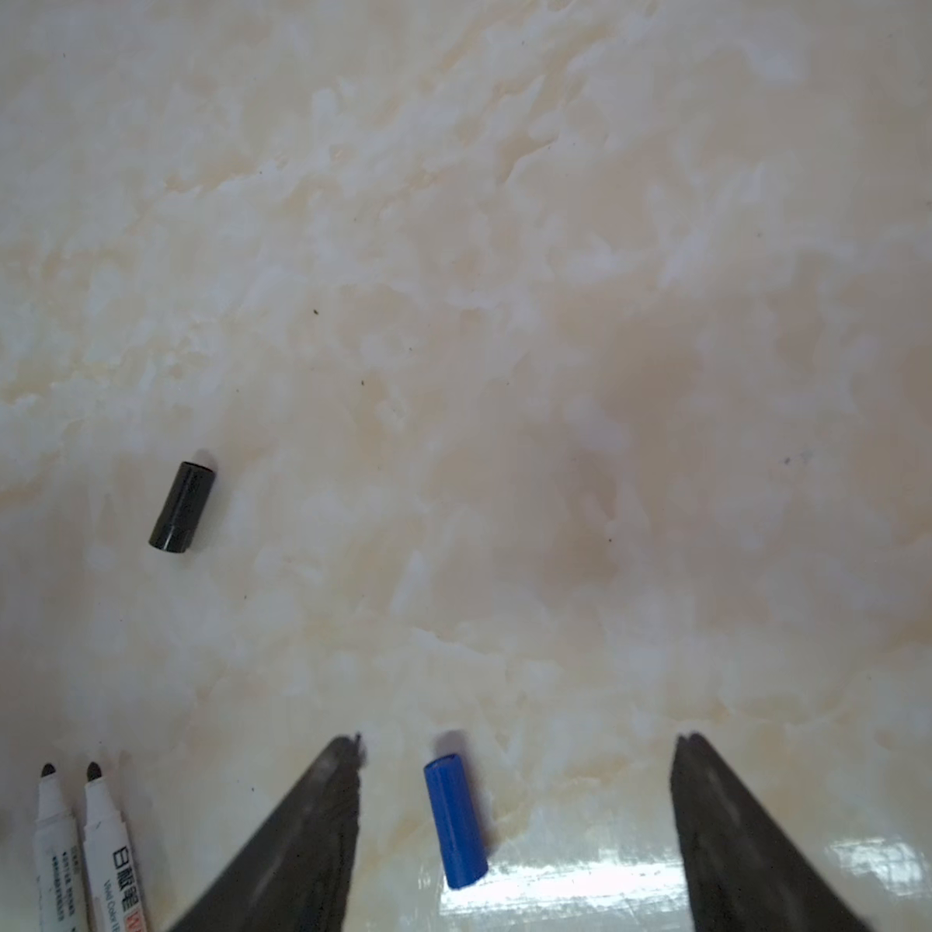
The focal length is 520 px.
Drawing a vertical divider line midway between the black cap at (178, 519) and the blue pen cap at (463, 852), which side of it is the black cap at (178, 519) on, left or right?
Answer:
left
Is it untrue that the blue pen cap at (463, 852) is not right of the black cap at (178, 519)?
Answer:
yes
